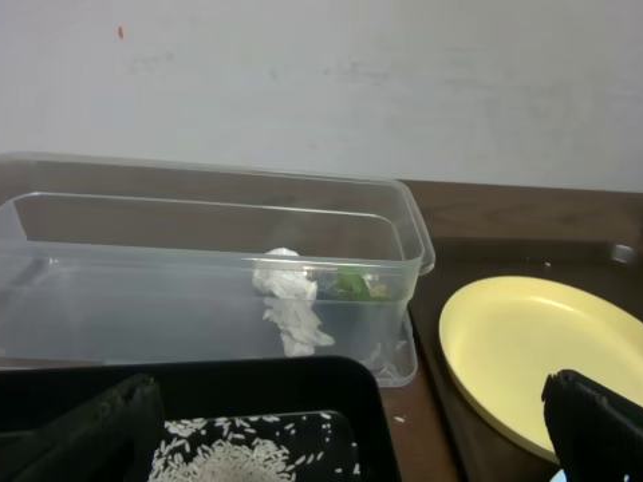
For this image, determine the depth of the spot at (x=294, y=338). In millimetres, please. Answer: Roughly 287 mm.
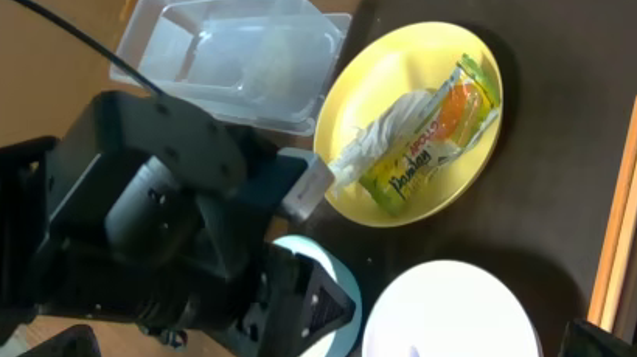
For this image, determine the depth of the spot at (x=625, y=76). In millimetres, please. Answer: Roughly 333 mm.
